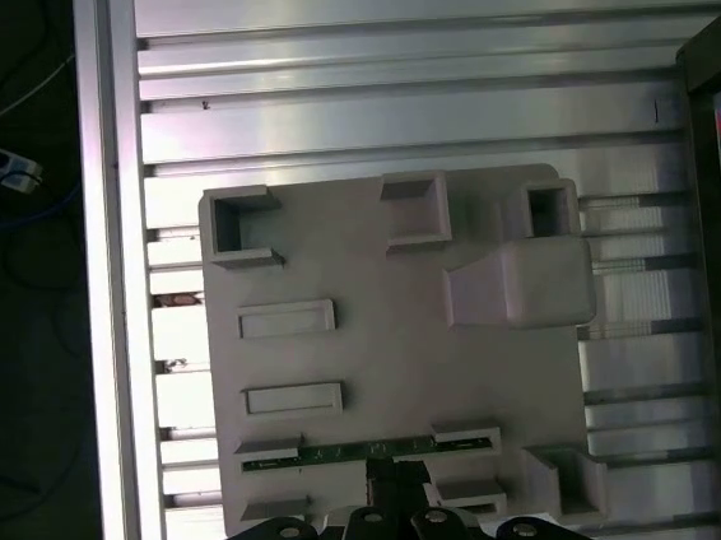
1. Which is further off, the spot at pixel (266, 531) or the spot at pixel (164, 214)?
the spot at pixel (164, 214)
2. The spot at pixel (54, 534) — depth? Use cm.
about 107.2 centimeters
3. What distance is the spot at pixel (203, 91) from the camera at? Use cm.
about 31.5 centimeters
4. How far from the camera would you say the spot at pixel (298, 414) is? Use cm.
about 28.1 centimeters
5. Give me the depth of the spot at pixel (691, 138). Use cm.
about 29.8 centimeters
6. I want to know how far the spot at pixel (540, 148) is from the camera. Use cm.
about 31.4 centimeters
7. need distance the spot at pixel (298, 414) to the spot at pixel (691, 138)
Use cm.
about 28.1 centimeters
